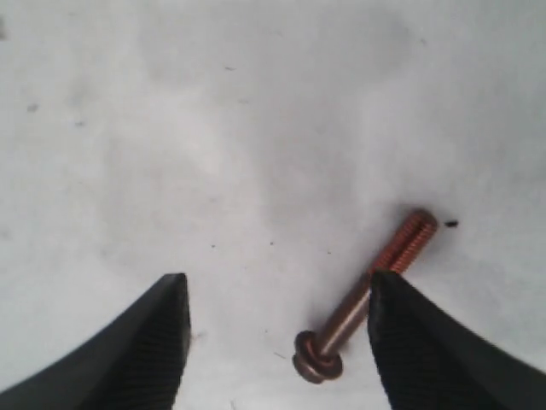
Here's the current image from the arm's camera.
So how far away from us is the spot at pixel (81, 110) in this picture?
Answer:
174 millimetres
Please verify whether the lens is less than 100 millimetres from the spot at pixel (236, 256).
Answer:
nope
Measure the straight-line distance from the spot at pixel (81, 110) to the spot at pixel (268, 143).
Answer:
85 millimetres
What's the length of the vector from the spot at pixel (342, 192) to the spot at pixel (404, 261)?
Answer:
29 millimetres
